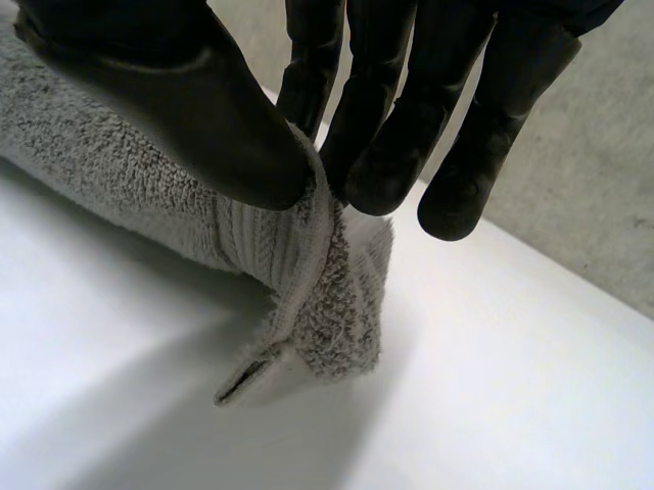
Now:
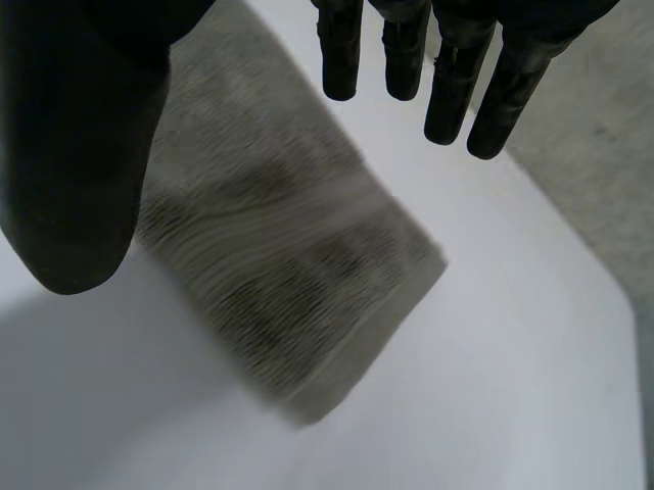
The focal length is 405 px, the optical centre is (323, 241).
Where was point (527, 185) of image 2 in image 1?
[590, 288]
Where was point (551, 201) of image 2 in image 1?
[618, 299]
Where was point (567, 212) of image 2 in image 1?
[641, 306]
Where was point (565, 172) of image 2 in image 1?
[621, 267]
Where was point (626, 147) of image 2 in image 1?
out of view
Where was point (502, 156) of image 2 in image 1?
[553, 267]
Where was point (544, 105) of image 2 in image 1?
[574, 212]
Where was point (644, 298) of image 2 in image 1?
out of view
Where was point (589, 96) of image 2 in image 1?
[614, 195]
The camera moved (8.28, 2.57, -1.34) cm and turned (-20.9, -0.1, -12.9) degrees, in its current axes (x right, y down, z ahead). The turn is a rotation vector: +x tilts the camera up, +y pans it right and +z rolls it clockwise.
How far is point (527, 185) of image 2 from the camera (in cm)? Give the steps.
In image 1: (590, 288)
Lens distortion: small
With the camera's turn undone = (590, 288) rotated by (20.9, 0.1, 12.9) degrees = (590, 199)
Shift in x = 590 − 527 = 63 px
Pixels from centre = 590 − 323 = 267 px
Depth = (focal length × move right − pixels from centre × move ahead) ÷ shift = (405 × 8.28 − 267 × (-1.34)) ÷ 63 = (3353.4 − (-357.78)) ÷ 63 = 3711.18 ÷ 63 = 58.9 cm
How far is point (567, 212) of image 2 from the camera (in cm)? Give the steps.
In image 1: (641, 306)
Lens distortion: small
With the camera's turn undone = (641, 306) rotated by (20.9, 0.1, 12.9) degrees = (629, 227)
Shift in x = 629 − 567 = 62 px
Pixels from centre = 629 − 323 = 306 px
Depth = (focal length × move right − pixels from centre × move ahead) ÷ shift = (405 × 8.28 − 306 × (-1.34)) ÷ 62 = (3353.4 − (-410.04)) ÷ 62 = 3763.44 ÷ 62 = 60.7 cm
